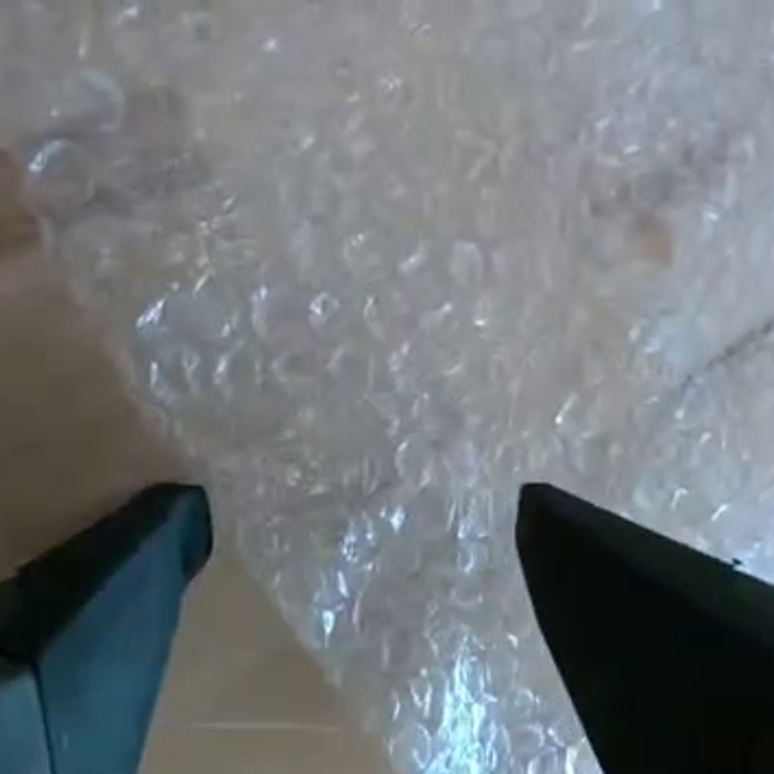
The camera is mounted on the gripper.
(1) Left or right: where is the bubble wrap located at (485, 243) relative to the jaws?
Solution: right
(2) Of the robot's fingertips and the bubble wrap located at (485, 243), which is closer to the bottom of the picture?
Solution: the robot's fingertips
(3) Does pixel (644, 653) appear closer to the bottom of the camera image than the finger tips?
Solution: yes
